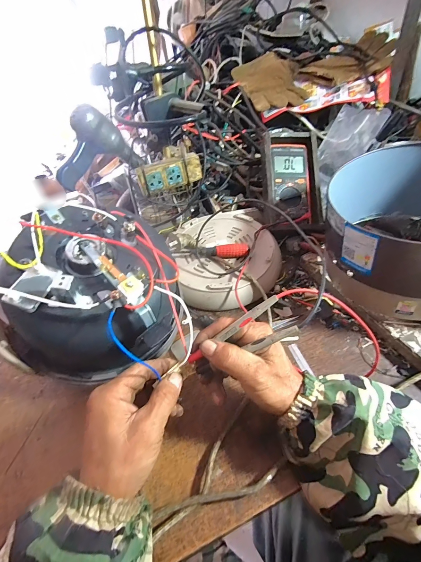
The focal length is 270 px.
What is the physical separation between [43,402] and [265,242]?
0.42m

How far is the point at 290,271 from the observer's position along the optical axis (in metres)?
0.52

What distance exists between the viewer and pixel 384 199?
48.6 cm

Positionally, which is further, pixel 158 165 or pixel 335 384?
pixel 158 165

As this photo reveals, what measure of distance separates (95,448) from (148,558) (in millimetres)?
107

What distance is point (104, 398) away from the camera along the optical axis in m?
0.25

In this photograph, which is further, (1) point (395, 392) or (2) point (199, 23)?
(2) point (199, 23)

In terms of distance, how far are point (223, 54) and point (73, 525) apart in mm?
1113

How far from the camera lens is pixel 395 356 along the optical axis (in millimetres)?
387

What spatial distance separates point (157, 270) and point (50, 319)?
116 mm

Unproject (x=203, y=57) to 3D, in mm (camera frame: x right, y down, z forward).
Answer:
(-22, -729, 895)

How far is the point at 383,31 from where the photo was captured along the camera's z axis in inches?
28.74

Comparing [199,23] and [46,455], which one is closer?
[46,455]

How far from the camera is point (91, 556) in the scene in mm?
183

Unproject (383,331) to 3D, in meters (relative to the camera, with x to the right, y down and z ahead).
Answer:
(0.249, 0.073, 0.396)

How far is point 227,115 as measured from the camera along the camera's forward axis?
2.260ft

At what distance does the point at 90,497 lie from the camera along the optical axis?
0.688 feet

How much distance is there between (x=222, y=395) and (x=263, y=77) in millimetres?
809

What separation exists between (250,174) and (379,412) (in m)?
0.53

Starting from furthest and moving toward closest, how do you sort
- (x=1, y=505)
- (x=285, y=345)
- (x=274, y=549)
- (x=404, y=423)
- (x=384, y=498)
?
(x=274, y=549) > (x=285, y=345) > (x=1, y=505) > (x=404, y=423) > (x=384, y=498)

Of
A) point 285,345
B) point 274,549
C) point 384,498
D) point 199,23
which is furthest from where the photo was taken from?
point 199,23

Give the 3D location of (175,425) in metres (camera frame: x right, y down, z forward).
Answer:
(-0.043, 0.178, 0.340)

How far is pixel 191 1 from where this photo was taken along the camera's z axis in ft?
4.29
